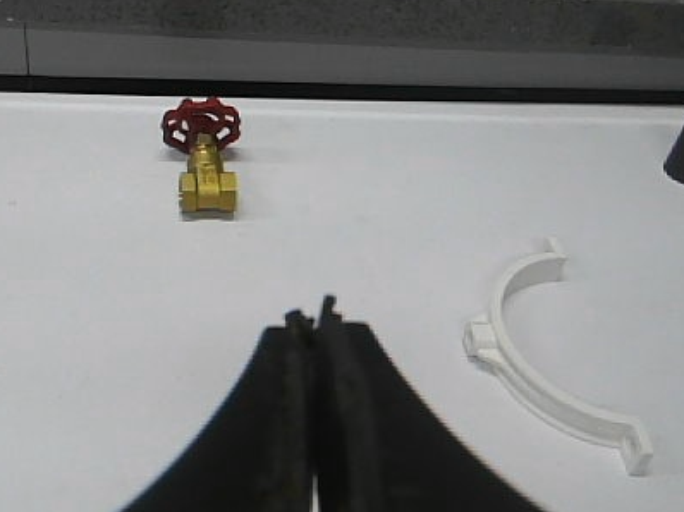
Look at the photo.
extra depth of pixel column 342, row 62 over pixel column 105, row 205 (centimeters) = 10.9
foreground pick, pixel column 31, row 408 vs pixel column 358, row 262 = pixel column 31, row 408
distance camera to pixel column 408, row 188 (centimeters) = 57.1
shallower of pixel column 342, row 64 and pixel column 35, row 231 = pixel column 35, row 231
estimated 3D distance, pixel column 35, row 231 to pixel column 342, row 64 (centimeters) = 25.9
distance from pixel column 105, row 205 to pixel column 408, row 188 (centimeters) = 20.0
